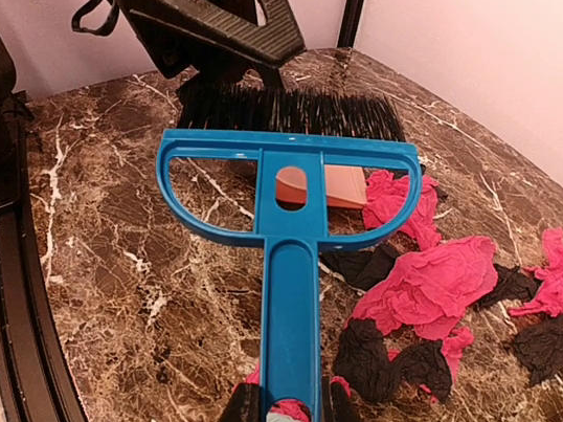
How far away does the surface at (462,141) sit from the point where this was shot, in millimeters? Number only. 520
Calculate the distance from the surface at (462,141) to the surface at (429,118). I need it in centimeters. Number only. 7
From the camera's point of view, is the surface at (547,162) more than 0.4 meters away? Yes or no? Yes.
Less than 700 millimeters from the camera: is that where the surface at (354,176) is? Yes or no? Yes.
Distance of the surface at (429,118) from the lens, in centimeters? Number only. 56
